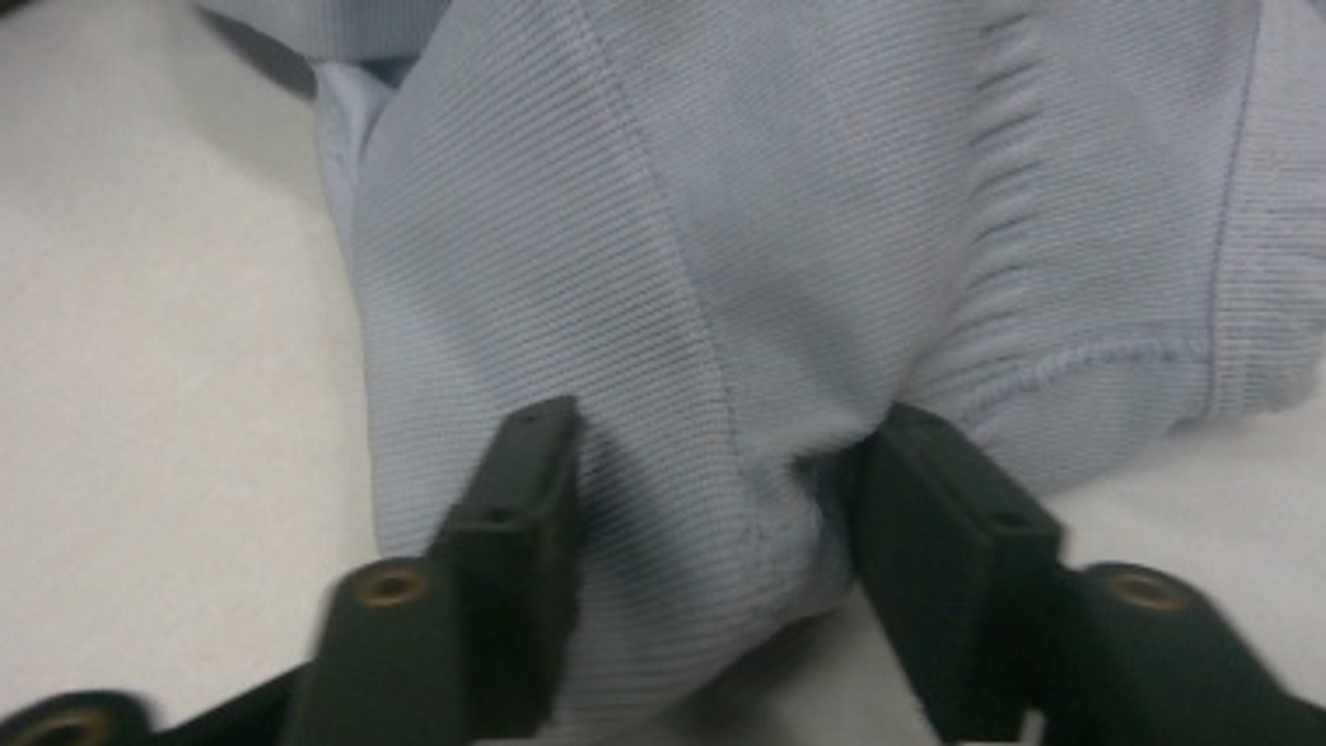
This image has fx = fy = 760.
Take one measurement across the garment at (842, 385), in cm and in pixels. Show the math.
True span: about 13.2 cm
Endpoints: (369, 385), (1310, 385)
Span in the image = 1310 - 369 = 941 px
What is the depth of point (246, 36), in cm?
20.1
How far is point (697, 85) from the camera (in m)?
0.094
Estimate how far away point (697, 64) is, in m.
0.094
